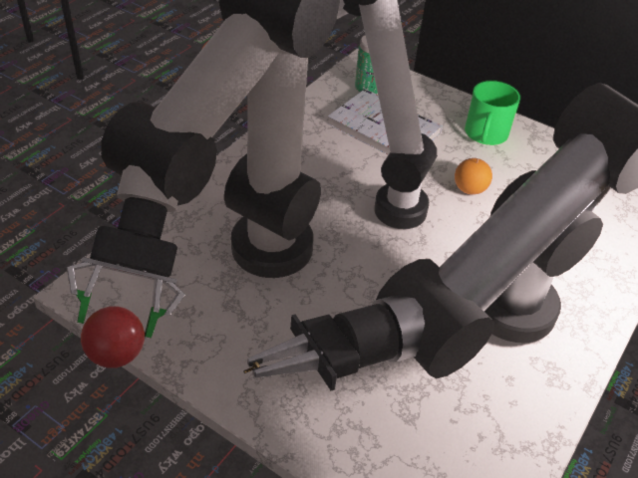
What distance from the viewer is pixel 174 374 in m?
1.049

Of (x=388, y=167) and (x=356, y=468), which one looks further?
(x=388, y=167)

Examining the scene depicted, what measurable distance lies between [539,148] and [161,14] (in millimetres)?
2426

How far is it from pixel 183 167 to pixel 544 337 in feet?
1.962

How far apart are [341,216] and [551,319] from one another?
39.5 centimetres

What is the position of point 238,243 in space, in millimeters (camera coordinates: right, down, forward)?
(-129, 7, 1187)

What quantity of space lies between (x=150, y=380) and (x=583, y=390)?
0.623 meters

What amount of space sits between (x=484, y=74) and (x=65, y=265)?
1.382m

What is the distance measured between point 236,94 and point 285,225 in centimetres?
23.7

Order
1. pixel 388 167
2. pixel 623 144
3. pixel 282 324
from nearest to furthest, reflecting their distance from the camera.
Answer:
1. pixel 623 144
2. pixel 282 324
3. pixel 388 167

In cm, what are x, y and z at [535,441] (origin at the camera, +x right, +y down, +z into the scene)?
(29.5, 27.6, 100.4)

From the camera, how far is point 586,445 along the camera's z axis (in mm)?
1960

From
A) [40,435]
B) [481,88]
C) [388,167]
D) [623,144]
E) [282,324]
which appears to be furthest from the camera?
[40,435]

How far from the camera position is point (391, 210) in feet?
4.135

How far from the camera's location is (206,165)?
0.989 meters

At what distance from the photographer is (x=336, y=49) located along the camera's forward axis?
3.276 metres

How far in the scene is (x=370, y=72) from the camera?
151.0 centimetres

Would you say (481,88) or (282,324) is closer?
(282,324)

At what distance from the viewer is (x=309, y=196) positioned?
112.4 centimetres

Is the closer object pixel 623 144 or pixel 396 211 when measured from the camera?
pixel 623 144

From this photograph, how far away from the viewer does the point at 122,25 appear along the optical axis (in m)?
3.323

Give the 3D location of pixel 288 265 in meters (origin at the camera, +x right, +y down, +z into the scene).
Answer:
(-0.048, 0.042, 1.168)

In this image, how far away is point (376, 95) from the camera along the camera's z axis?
1525 millimetres
